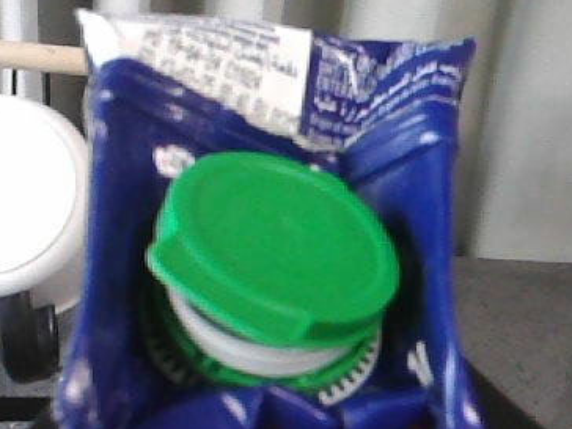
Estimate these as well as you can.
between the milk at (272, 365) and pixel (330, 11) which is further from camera Pixel (330, 11), it's more distant.
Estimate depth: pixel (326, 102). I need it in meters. I'd estimate 0.099 m.
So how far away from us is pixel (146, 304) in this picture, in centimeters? Pixel (146, 304) sits about 8.5 cm away.
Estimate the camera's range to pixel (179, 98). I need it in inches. It's about 3.6 in away.
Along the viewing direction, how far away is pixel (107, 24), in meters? That's 0.092 m.
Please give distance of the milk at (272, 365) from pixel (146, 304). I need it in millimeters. Approximately 15 mm.
